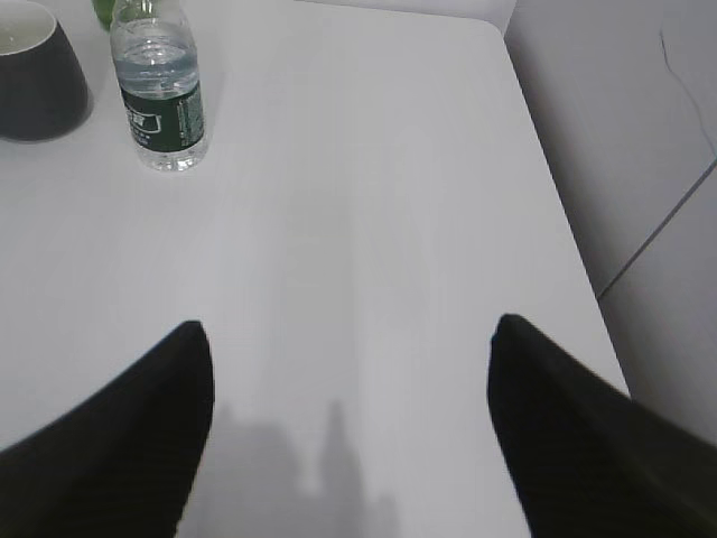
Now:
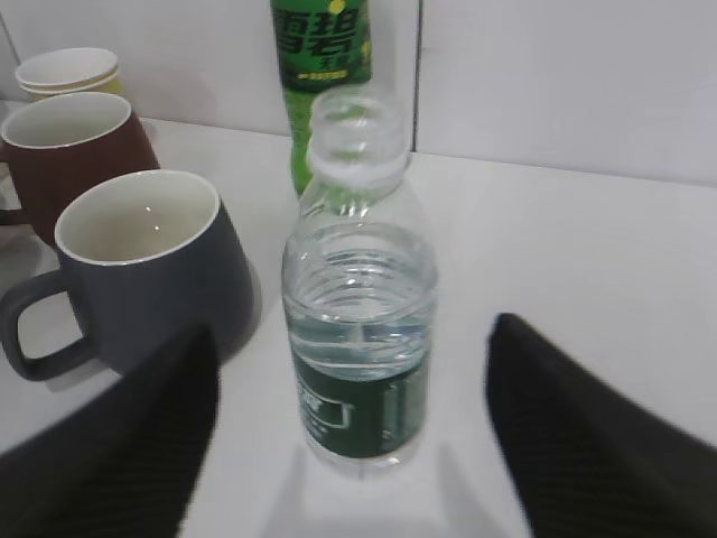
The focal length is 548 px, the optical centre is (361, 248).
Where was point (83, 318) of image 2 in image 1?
out of view
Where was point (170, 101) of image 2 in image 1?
out of view
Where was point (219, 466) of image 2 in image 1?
[89, 177]
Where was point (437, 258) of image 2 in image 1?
[207, 64]
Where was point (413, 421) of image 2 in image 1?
[197, 131]
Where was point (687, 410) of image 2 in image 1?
[340, 129]
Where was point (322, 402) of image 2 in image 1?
[144, 118]
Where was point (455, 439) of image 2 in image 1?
[223, 152]
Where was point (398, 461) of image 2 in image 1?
[194, 162]
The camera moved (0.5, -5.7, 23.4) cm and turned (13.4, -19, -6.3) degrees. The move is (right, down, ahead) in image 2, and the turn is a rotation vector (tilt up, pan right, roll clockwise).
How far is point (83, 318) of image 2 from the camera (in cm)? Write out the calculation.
In image 1: out of view, so can't triangulate
Depth ~ 24.8 cm
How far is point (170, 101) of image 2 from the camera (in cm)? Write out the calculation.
In image 1: out of view, so can't triangulate
Depth ~ 51.2 cm
